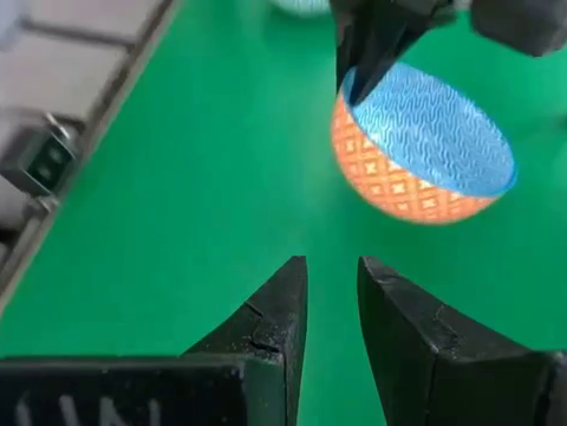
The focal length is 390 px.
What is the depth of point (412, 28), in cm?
22.7
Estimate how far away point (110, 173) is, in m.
0.36
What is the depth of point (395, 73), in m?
0.29
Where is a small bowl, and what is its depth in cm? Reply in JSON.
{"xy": [422, 149], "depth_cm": 27.8}
